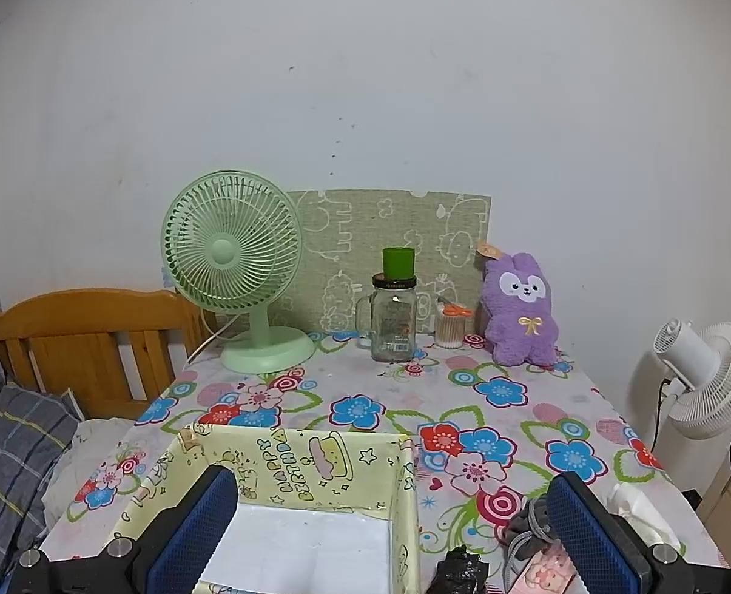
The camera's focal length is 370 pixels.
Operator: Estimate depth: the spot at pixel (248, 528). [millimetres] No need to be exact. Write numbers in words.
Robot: two hundred seventy-four millimetres
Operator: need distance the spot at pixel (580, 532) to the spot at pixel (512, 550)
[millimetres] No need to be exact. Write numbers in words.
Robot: two hundred twenty-eight millimetres
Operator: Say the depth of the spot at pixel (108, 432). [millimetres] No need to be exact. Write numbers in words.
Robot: five hundred thirty-six millimetres
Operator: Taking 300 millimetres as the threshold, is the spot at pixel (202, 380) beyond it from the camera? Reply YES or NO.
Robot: YES
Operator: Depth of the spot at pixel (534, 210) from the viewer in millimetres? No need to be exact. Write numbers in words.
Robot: six hundred seventy-five millimetres
